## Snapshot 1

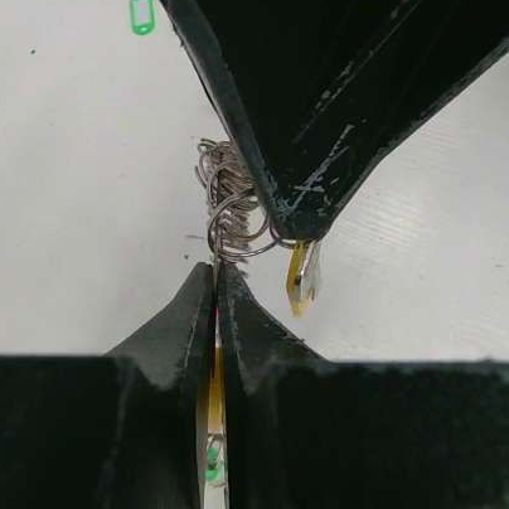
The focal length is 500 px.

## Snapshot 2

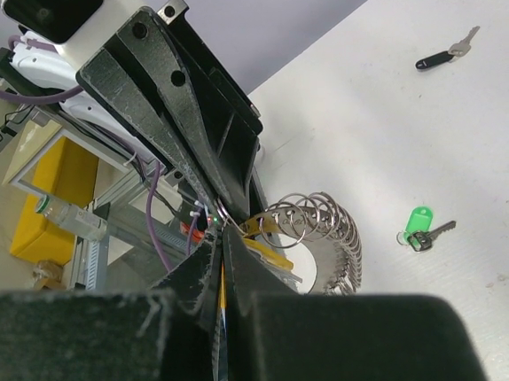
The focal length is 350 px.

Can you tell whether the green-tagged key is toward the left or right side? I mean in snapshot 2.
right
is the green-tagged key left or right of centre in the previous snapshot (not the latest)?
left
